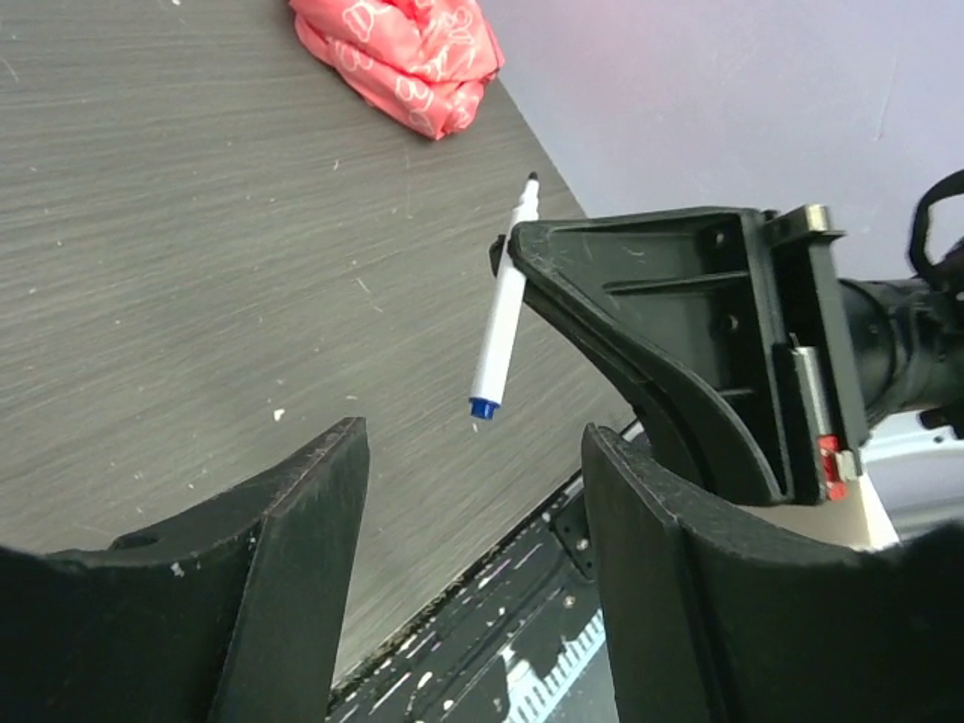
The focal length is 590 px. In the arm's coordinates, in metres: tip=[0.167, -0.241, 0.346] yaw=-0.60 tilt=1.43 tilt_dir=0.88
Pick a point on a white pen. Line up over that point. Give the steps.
White pen: pixel (487, 392)
Going straight down, the gripper lands at: (205, 594)
Error right in the image ≈ 0.014 m
Error up in the image ≈ 0.020 m
Image right, in the arm's axes = (cos(yaw), sin(yaw)) = (cos(-0.60), sin(-0.60)) = (0.825, -0.565)
Image up, in the arm's axes = (-sin(yaw), cos(yaw)) = (0.565, 0.825)
Move = error right × image right + error up × image up = 0.014 × (0.825, -0.565) + 0.020 × (0.565, 0.825) = (0.023, 0.009) m
New position = tip + move = (0.167, -0.241) + (0.023, 0.009) = (0.190, -0.232) m
Length of the move = √(0.023² + 0.009²) = 0.025 m
Lined up before moving (within 0.02 m)? 0.025 ≥ 0.02, so no
